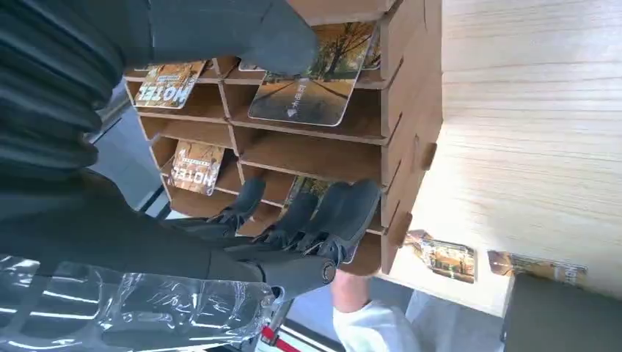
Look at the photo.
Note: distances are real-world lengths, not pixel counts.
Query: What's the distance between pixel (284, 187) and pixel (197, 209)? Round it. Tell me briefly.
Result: My estimate is 3 inches.
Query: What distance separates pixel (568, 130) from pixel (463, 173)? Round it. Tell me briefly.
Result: Close to 3 inches.
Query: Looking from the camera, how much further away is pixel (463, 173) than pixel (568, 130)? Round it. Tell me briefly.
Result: 3 inches farther.
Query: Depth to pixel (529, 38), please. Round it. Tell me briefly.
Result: 7 inches, roughly.
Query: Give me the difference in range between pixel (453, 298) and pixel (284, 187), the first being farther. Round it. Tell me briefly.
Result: The gap is 12 inches.
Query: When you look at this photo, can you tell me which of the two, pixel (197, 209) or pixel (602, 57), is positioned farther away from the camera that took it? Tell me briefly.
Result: Pixel (197, 209) is the farther one.
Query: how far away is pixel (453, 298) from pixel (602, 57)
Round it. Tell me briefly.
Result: Estimated: 17 inches.
